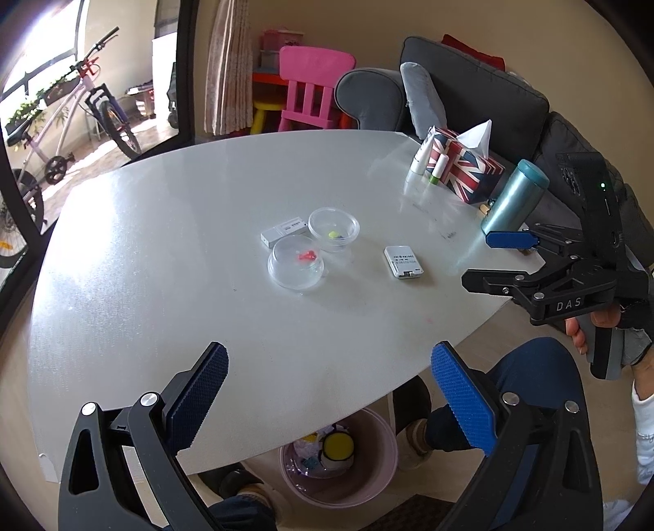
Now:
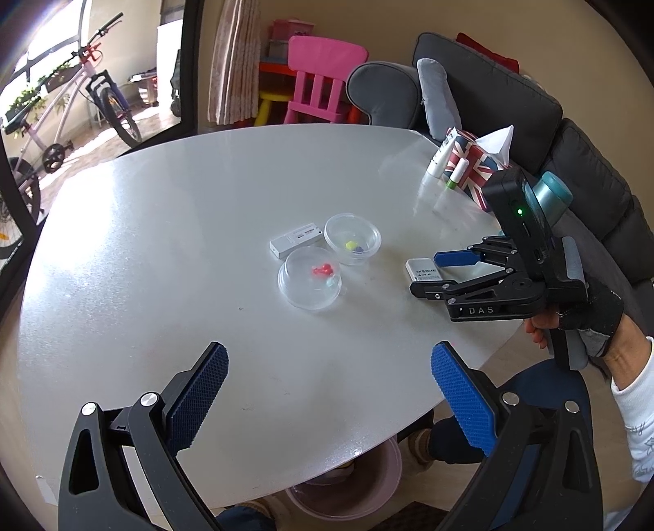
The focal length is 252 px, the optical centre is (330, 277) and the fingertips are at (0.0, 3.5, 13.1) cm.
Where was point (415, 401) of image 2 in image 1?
[394, 374]
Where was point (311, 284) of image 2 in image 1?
[297, 267]
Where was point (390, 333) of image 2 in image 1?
[369, 311]
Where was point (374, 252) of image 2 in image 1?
[353, 239]
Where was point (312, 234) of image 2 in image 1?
[298, 226]
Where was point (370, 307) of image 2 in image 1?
[350, 287]
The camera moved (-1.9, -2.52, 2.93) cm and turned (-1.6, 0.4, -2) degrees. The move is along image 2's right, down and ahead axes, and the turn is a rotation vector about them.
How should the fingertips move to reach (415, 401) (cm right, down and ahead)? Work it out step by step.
Same point in image 1: (394, 374)
Lens distortion: too large to triangulate
Depth by eye ≈ 19.1 cm
Right of the camera ≈ 7.4 cm
Down from the camera ≈ 10.8 cm
Offset = (right, down, depth) − fingertips = (7.4, 10.8, 19.1) − (0.0, 3.5, 13.1) = (7.4, 7.3, 6.0) cm
Between the fingers? no
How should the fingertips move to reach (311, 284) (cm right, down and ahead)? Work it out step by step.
Same point in image 1: (297, 267)
Lens distortion: small
Corrected for the turn = (297, 267) rotated by (1.6, -0.4, 2) degrees = (296, 259)
Disparity in y = 259 − 284 = -25 px
Pixels from centre = 259 − 277 = -18 px
Depth = (focal length × move down − pixels from centre × move ahead) / disparity = (252 × (-2.52) − (-18) × 2.93) / (-25) = (-635.04 − (-52.74)) / (-25) = -582.3 / (-25) = 23.3 cm
Right of the camera = (x − centre x) × depth / focal length = (311 − 330) × 23.3 / 252 = -1.8 cm
Down from the camera = (y − centre y) × depth / focal length = (284 − 277) × 23.3 / 252 = 0.6 cm
Offset = (right, down, depth) − fingertips = (-1.8, 0.6, 23.3) − (0.0, 3.5, 13.1) = (-1.8, -2.9, 10.2) cm
Between the fingers? no
